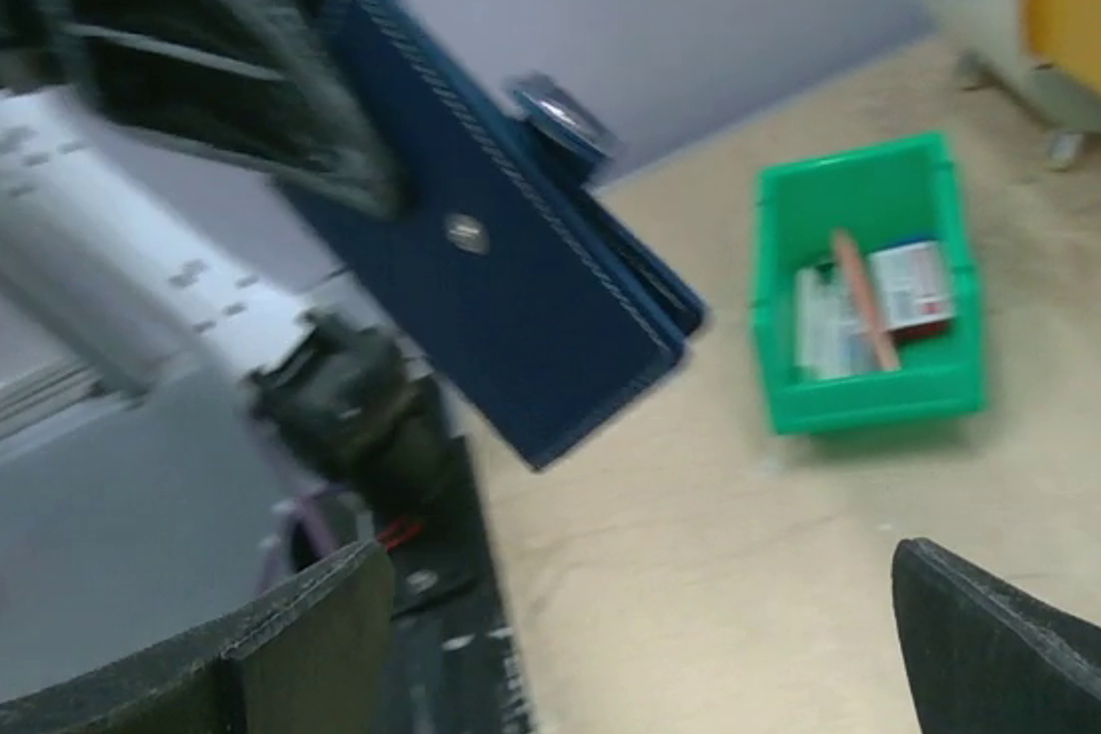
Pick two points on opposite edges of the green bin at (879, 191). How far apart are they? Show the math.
Real span ~ 12.2 cm
Edges: (752, 313), (974, 268)
Apparent span = sqrt((974 - 752)**2 + (313 - 268)**2) = 227 px
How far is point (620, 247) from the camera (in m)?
0.189
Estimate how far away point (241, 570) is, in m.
0.628
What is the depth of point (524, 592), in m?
0.541
